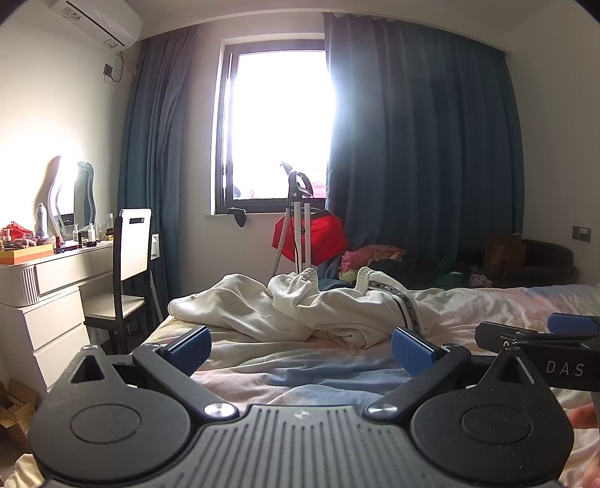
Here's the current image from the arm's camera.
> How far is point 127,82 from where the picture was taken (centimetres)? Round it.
179 centimetres
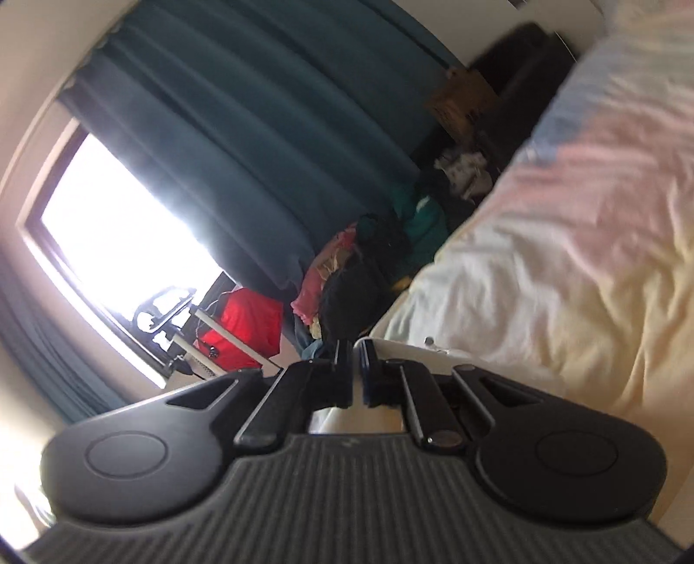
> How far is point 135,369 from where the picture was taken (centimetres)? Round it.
157 centimetres
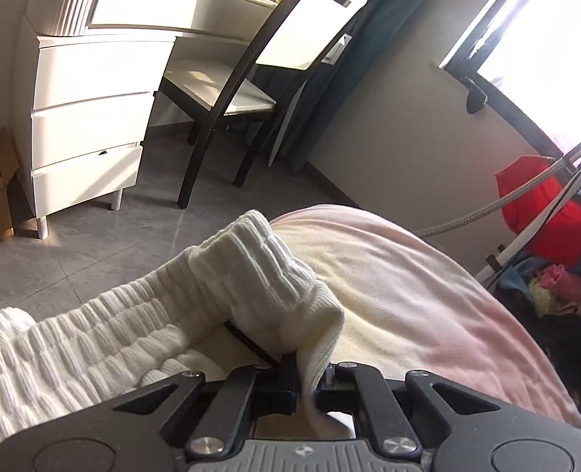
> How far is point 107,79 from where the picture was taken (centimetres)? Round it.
71 centimetres
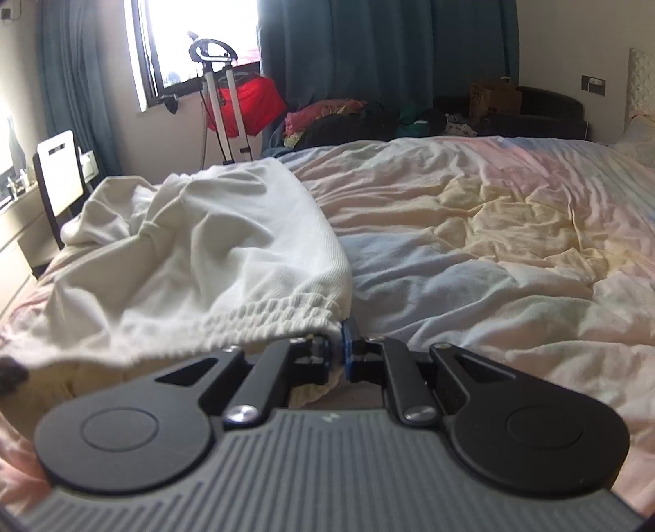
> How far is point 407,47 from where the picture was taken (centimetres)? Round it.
135 centimetres
